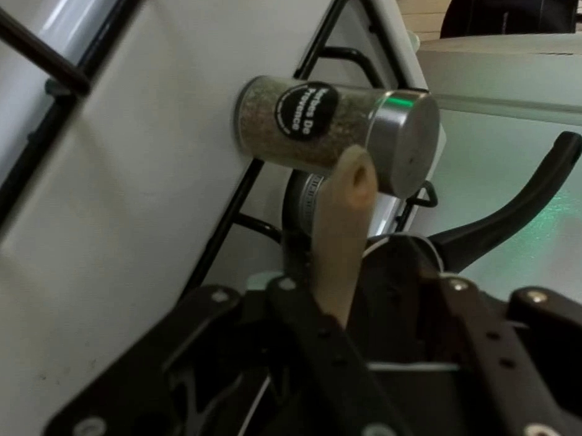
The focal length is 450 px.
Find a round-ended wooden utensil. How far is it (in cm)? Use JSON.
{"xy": [344, 238], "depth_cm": 15.1}
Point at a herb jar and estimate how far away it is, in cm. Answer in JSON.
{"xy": [264, 122], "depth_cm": 21.5}
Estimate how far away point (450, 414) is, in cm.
8.4
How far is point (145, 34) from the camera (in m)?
0.18
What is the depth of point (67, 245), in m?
0.18
